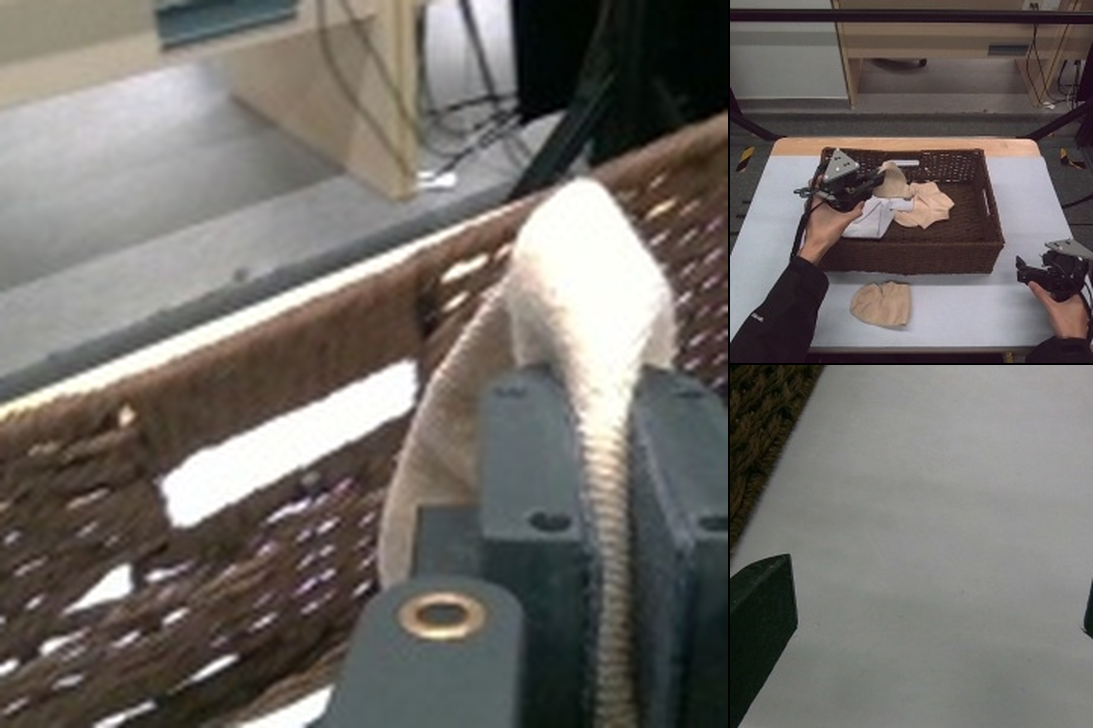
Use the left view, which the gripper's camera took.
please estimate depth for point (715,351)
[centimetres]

37.3 cm

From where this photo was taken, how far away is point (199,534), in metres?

0.270 m

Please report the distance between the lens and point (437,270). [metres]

0.281 m

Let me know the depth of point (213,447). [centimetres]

26.0 cm

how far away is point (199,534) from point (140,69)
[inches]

51.5 in

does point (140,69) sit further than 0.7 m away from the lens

yes

